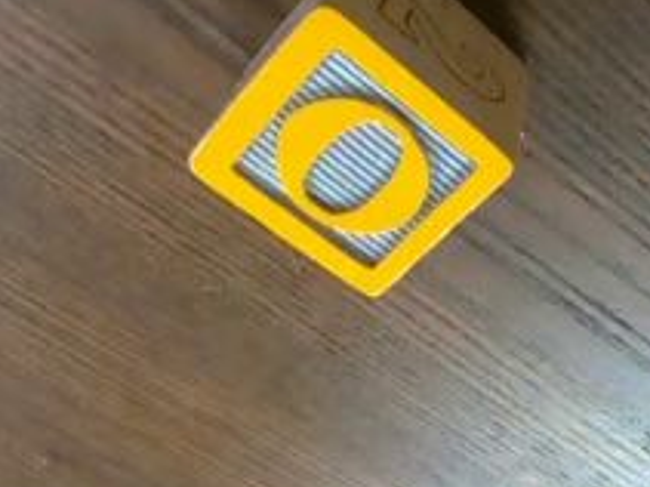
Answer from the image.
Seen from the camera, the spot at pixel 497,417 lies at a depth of 188 mm.
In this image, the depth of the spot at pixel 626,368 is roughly 175 mm.
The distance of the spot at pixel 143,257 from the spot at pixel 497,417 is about 69 mm.
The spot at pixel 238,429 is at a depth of 203 mm.
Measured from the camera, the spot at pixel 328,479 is 207 mm away.
